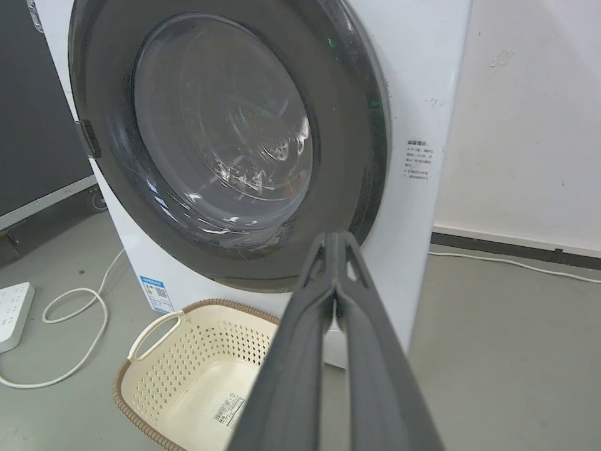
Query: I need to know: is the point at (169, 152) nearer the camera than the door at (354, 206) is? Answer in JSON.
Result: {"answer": false}
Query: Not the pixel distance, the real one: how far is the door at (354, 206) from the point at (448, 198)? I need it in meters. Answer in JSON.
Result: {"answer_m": 0.648}
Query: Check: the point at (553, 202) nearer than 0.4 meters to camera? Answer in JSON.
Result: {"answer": false}
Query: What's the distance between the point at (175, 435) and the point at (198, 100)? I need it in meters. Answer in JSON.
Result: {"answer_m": 0.568}
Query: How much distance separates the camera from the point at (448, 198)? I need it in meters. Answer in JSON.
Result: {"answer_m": 0.884}
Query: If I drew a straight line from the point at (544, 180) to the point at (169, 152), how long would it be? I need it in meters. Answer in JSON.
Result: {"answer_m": 0.892}
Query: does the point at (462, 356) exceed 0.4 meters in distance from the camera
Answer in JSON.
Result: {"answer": true}
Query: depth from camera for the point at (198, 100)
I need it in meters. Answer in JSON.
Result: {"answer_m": 0.472}
